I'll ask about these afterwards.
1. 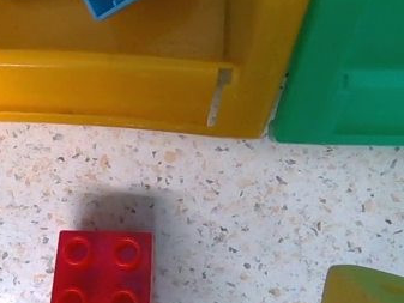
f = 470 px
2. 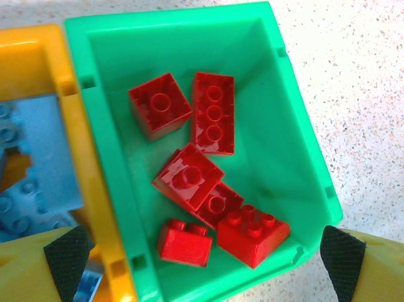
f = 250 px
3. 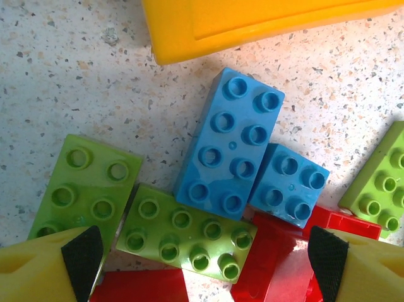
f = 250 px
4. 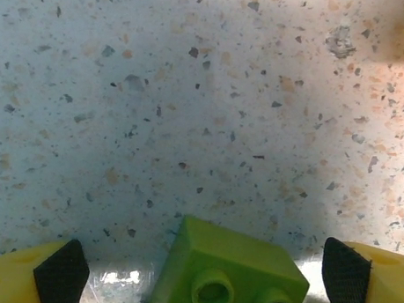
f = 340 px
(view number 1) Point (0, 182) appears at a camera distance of 170 mm.
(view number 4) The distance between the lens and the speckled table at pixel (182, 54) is 87 mm.
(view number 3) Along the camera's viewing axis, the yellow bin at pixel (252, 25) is 96 mm out.
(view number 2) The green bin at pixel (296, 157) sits 154 mm from the camera.
